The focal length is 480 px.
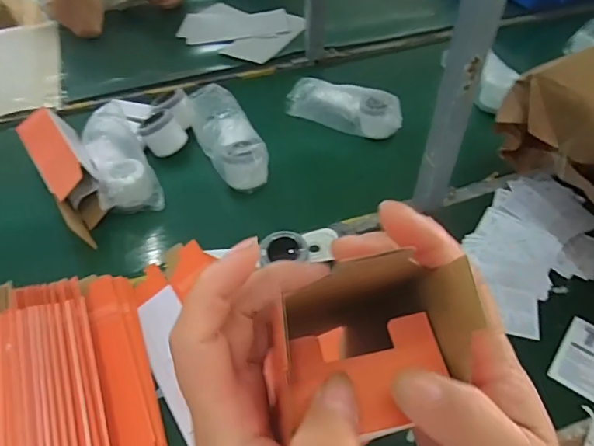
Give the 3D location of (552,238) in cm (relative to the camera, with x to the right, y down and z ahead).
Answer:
(32.3, 1.9, 61.3)

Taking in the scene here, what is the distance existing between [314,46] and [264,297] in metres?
0.795

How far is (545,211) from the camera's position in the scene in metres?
0.635

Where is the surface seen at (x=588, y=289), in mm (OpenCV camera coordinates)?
(349, 79, 579)

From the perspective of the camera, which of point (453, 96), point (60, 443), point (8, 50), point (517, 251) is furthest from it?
point (8, 50)

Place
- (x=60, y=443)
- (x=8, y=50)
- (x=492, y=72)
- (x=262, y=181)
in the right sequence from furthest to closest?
(x=8, y=50), (x=492, y=72), (x=262, y=181), (x=60, y=443)

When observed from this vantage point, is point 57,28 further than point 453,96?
Yes

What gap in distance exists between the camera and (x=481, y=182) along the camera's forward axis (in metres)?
0.707

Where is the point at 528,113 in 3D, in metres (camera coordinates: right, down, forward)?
(0.277, -0.130, 0.580)

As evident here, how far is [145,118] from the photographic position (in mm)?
752

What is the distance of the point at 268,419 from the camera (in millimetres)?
180

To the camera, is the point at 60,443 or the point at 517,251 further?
the point at 517,251

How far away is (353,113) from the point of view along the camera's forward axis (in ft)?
2.569

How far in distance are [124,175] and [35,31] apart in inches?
22.53

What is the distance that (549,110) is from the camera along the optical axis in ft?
1.812

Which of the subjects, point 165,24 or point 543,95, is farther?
point 165,24

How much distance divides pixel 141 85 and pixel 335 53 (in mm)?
373

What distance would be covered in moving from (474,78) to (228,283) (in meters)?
0.434

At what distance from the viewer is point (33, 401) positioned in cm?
43.2

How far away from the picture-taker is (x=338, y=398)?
16.7 centimetres

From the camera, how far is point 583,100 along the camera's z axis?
509 mm

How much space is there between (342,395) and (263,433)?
0.034m

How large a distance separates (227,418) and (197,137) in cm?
62.9
